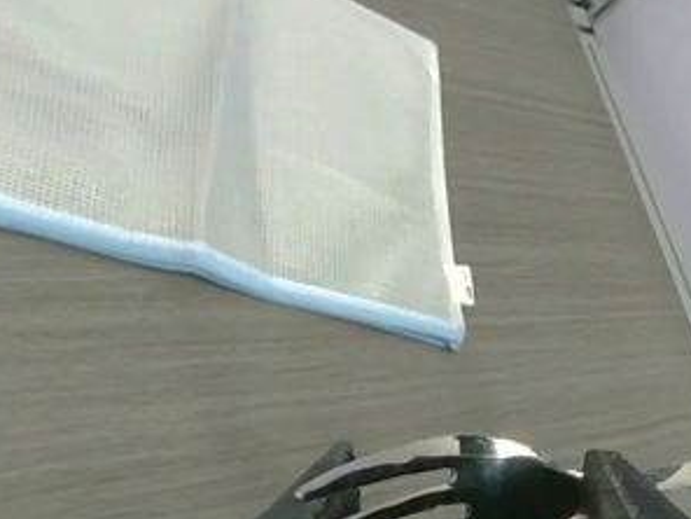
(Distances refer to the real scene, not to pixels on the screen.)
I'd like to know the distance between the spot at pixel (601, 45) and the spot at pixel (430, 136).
32.6 centimeters
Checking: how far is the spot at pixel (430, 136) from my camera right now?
60.9 centimeters
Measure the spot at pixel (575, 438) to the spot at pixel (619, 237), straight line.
19.5 centimeters
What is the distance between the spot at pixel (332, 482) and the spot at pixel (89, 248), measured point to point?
32.7 centimeters
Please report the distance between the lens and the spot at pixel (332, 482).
12.7 centimeters
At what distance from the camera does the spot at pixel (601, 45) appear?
85.2 centimeters
